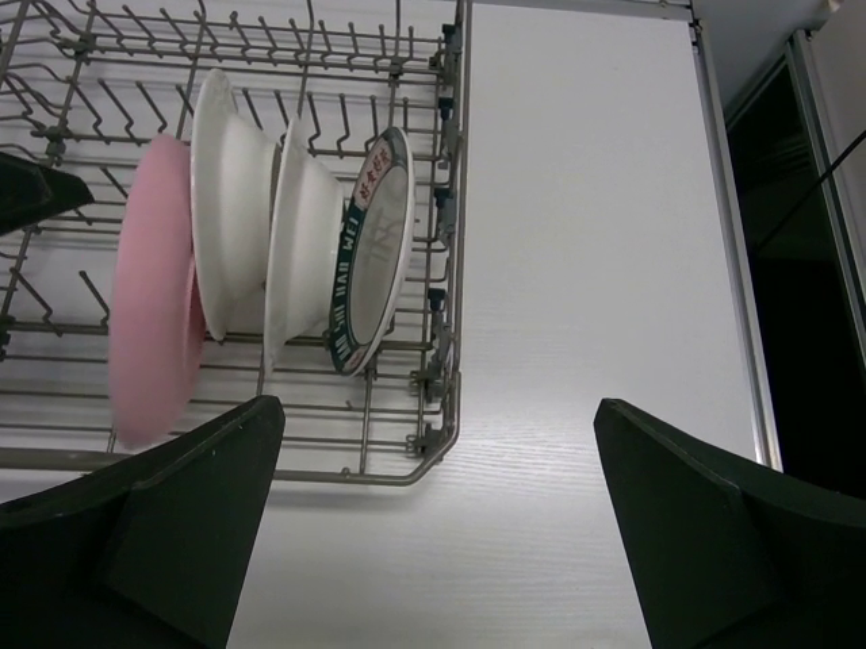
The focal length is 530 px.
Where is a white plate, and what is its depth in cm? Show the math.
Pixel: (233, 154)
Endpoints: (217, 339), (237, 110)
Span in pixels = √((237 - 217)² + (339 - 110)²) = 230 px
Real span ≈ 14.3 cm
Depth = focal length · real span / span in pixels = 530 · 14.3 / 230 = 33.0 cm
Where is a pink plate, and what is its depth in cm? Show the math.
Pixel: (157, 318)
Endpoints: (114, 289), (198, 292)
Span in pixels = √((198 - 114)² + (292 - 289)²) = 84 px
Real span ≈ 4.4 cm
Depth = focal length · real span / span in pixels = 530 · 4.4 / 84 = 27.8 cm
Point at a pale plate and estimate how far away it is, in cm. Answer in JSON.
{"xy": [307, 203], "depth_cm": 33.1}
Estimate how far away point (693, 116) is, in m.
0.59
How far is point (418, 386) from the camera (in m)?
0.46
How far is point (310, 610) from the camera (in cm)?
41.0
